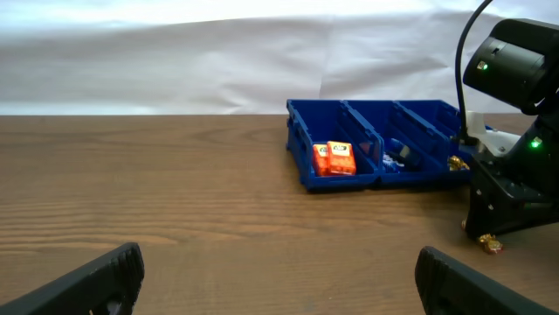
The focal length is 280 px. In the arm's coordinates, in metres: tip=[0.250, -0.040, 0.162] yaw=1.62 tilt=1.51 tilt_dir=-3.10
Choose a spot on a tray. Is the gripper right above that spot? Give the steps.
Tray: at (300, 162)
Where the gripper would land: below the image
Error right in the image ≈ 0.031 m
Error up in the image ≈ 0.296 m
Image right, in the arm's axes = (cos(yaw), sin(yaw)) = (cos(1.62), sin(1.62)) = (-0.049, 0.999)
Image up, in the arm's axes = (-sin(yaw), cos(yaw)) = (-0.999, -0.049)
Move = error right * image right + error up * image up = 0.031 * (-0.049, 0.999) + 0.296 * (-0.999, -0.049) = (-0.297, 0.016) m
New position = tip + move = (0.250, -0.040) + (-0.297, 0.016) = (-0.047, -0.024) m
Distance to move = sqrt((-0.297)^2 + 0.016^2) = 0.297 m
Lined up (within 0.02 m)? 0.297 >= 0.02, so no
